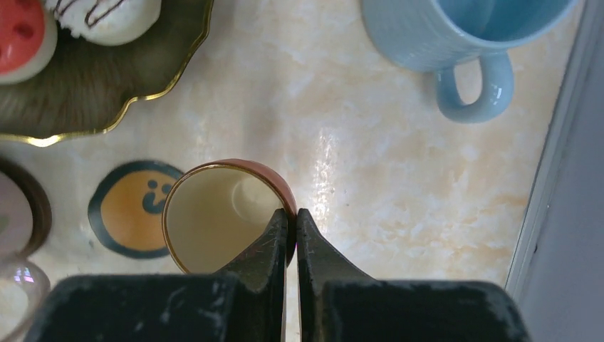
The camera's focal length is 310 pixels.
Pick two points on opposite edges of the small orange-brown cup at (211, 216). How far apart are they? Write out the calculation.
Real span ≈ 6.3 cm
Endpoints: (162, 222), (295, 208)
Span in pixels = √((295 − 162)² + (222 − 208)²) = 134 px
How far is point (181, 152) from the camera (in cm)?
24.1
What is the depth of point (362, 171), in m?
0.256
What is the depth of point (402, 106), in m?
0.246
